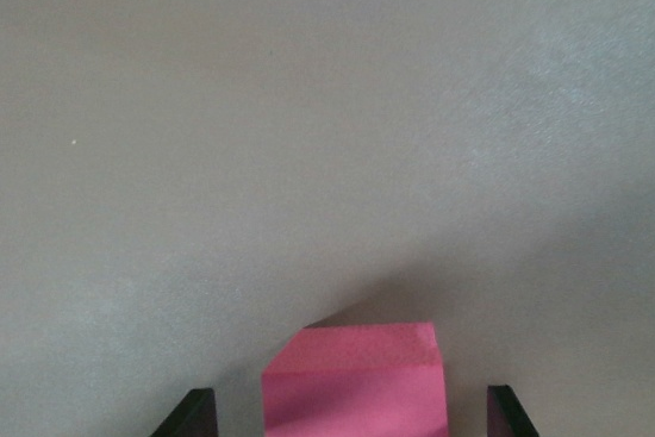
Distance, please: fingertips to the loose reddish-pink matte cube at <355, 413>.
1.5 cm in a straight line.

